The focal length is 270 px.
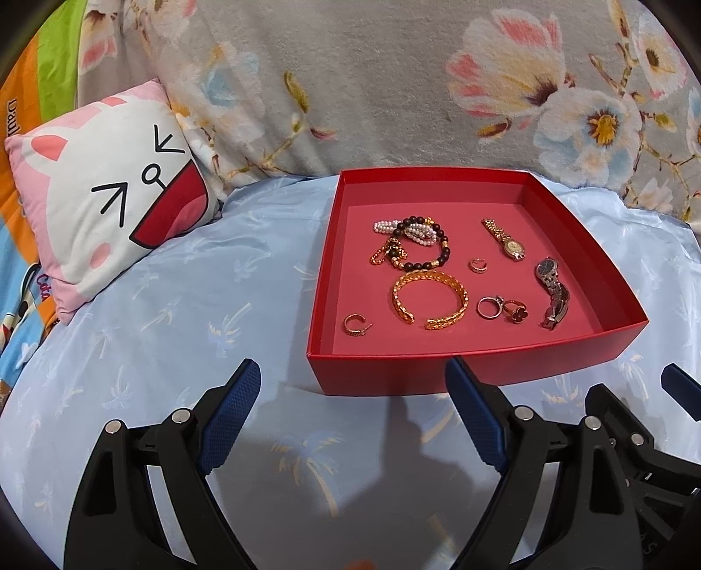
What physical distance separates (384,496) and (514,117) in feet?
1.454

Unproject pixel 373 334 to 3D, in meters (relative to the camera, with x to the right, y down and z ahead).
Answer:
(0.016, 0.035, 0.188)

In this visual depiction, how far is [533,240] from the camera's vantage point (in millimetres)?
245

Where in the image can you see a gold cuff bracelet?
(430, 298)

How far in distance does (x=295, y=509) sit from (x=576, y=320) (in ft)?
0.809

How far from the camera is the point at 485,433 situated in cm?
6.7

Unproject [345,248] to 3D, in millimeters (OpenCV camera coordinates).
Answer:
(-5, -35, 262)

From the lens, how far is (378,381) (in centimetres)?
13.8

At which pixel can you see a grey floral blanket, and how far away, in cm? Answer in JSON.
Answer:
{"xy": [373, 88], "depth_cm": 30.1}

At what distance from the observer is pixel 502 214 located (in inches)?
11.21

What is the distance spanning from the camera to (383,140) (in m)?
0.364

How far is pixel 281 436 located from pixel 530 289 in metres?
0.226

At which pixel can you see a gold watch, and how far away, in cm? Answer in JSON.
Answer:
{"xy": [504, 239], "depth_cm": 24.0}

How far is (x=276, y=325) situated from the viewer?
0.674 ft

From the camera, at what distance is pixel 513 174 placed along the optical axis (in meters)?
0.272

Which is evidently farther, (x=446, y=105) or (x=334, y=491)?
(x=446, y=105)

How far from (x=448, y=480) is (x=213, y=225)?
1.293 feet

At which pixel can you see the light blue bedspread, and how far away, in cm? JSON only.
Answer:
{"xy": [175, 307], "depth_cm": 23.0}

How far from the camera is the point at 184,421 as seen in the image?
62 millimetres

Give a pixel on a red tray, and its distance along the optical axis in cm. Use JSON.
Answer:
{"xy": [394, 373], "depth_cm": 13.1}

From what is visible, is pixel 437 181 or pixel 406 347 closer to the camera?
pixel 406 347

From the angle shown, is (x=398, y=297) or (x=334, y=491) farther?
(x=398, y=297)

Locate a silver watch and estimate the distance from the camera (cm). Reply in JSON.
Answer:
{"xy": [553, 292], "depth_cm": 18.8}
